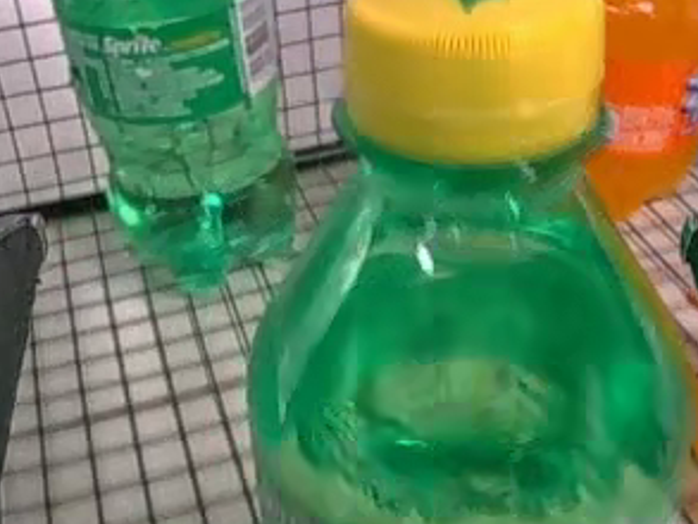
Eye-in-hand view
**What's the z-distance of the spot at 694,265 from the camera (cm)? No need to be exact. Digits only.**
10

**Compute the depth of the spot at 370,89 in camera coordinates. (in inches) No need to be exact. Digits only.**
4

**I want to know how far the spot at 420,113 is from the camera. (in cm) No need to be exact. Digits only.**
10

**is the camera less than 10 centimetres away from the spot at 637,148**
No

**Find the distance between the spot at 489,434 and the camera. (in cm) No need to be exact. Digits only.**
12

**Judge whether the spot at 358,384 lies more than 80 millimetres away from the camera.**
Yes

